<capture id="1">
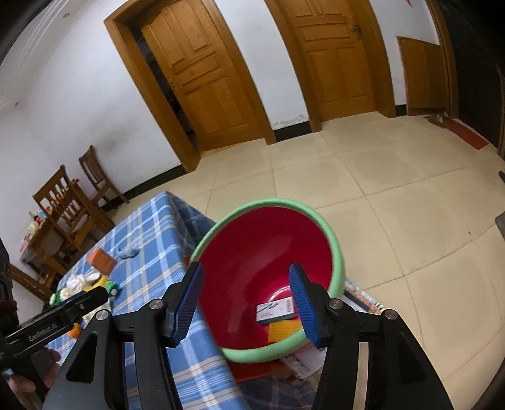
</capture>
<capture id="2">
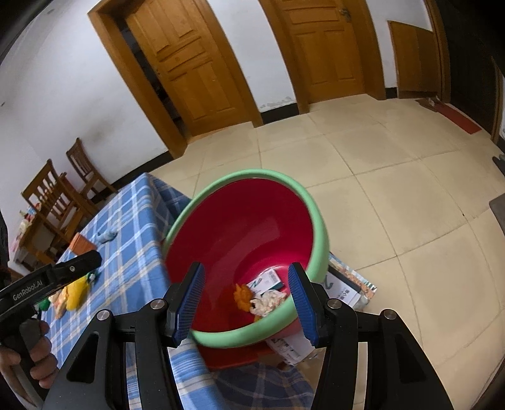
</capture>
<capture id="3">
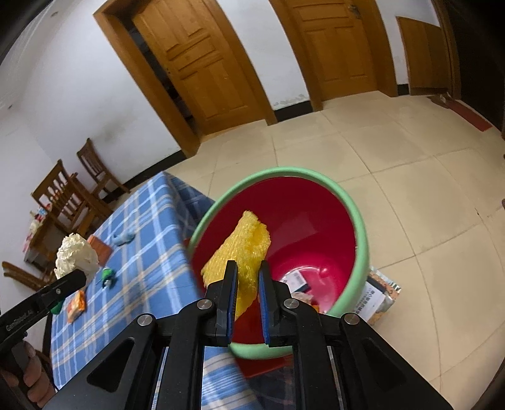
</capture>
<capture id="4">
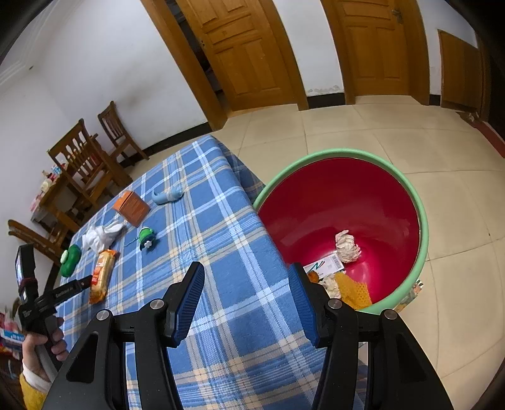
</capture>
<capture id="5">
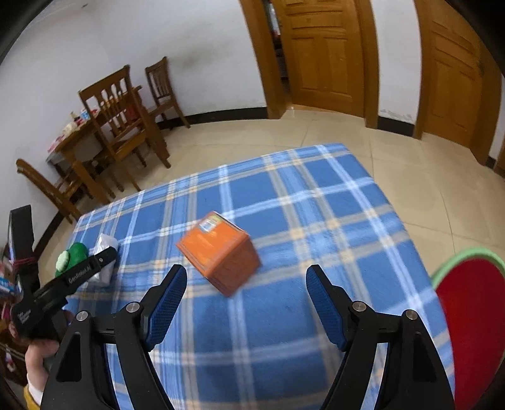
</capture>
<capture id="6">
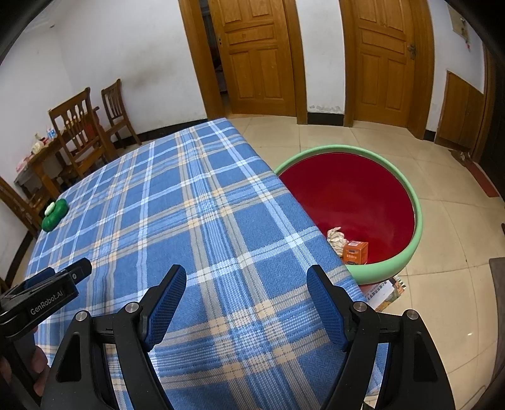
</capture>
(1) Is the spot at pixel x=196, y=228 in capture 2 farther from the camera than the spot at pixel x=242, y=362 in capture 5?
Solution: Yes
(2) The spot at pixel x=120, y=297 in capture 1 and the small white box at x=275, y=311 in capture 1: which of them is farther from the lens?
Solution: The small white box at x=275, y=311 in capture 1
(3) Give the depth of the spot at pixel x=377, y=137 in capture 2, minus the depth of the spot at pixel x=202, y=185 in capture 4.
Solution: 73.9 cm
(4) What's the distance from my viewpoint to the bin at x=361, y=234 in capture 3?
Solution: 16.6 cm
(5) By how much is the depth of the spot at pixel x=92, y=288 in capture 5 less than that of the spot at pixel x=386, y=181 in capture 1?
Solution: 71.8 cm
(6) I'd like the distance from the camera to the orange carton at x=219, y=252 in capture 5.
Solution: 13.2 cm
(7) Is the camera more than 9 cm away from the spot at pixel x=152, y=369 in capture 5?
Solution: No
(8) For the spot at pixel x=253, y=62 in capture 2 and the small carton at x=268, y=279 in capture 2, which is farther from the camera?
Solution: The spot at pixel x=253, y=62 in capture 2
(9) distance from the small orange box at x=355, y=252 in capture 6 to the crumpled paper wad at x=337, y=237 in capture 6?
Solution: 6.7 cm
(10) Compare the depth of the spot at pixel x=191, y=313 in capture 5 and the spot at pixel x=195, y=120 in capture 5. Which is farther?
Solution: The spot at pixel x=195, y=120 in capture 5
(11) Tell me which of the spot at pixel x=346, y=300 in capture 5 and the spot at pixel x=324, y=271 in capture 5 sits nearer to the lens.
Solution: The spot at pixel x=346, y=300 in capture 5
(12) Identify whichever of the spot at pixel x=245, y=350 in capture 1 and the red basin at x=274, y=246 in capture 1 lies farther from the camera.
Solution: The red basin at x=274, y=246 in capture 1
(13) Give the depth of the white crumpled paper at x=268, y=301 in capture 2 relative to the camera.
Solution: 35.9 cm
